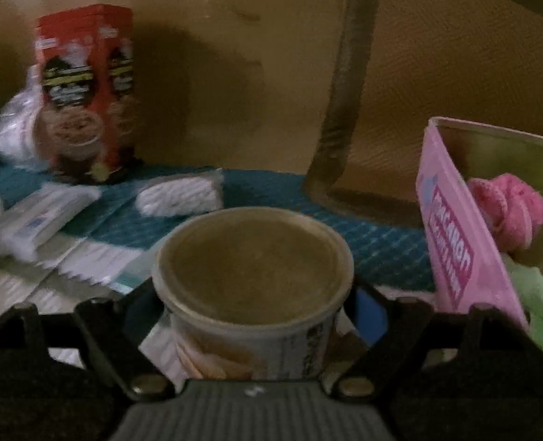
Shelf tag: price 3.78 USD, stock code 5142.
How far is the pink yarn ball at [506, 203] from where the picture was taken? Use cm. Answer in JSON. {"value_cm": 20.7}
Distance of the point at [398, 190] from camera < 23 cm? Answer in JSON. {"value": false}
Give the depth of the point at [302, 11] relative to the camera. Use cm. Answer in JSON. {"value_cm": 31.8}
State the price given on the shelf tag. The price is 3.78 USD.
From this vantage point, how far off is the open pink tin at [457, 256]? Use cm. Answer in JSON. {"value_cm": 16.1}
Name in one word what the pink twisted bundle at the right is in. Box
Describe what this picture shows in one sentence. A black gripper is around a round container with a tan lid on a checked surface, with a pink open box to the right and a red package and pale packets behind.
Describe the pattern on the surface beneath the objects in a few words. Teal and white checks
